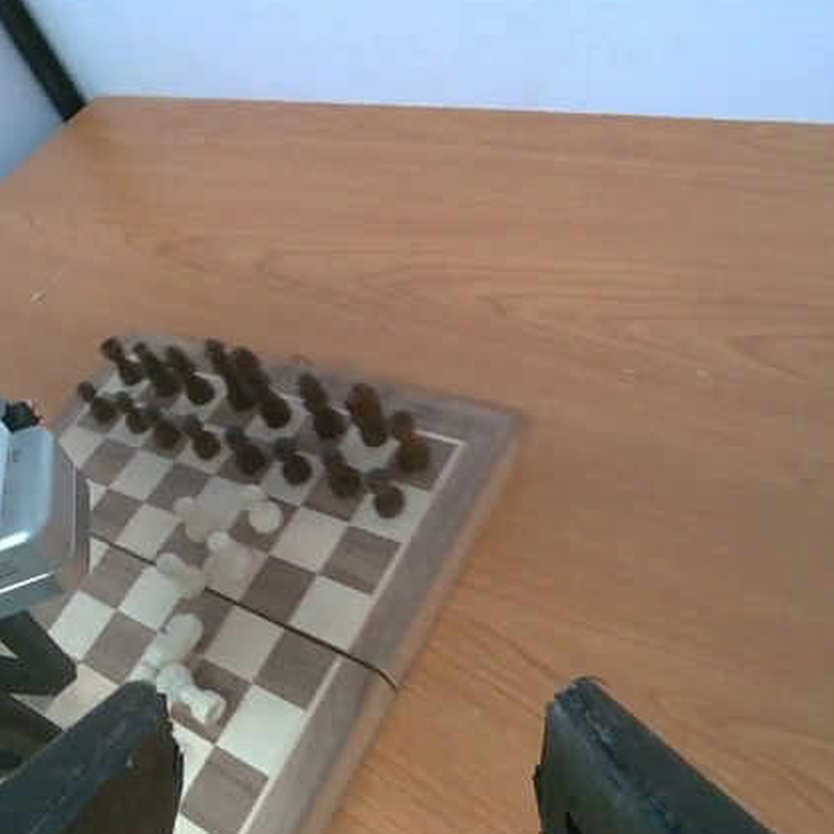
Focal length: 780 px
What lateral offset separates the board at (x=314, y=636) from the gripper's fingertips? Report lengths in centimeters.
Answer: Left 2.0 centimeters.
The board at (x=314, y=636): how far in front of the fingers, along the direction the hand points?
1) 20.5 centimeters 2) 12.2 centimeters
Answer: 1
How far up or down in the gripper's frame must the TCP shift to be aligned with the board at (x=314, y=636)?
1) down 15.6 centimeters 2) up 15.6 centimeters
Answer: 1
